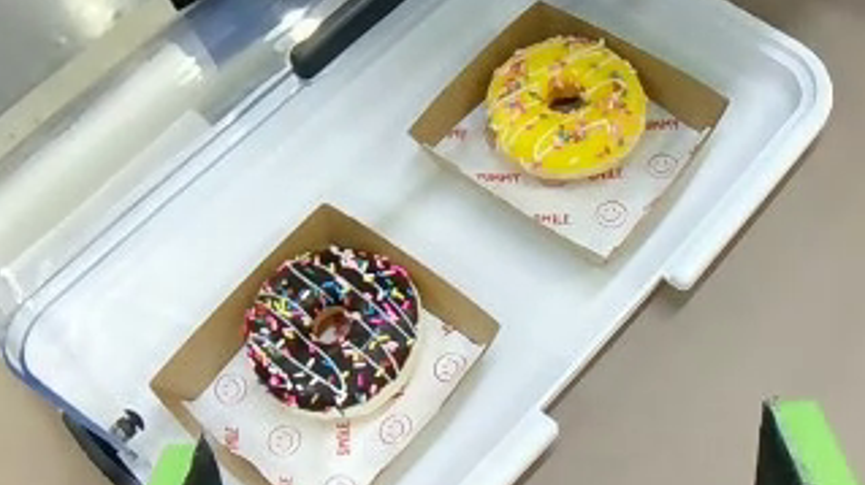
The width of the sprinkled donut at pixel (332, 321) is 8.9 centimeters.
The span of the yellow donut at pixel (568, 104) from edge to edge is 9.2 centimeters.
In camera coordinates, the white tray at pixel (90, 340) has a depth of 54.6 centimeters.
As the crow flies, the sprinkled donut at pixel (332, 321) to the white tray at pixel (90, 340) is 16.1 centimeters.
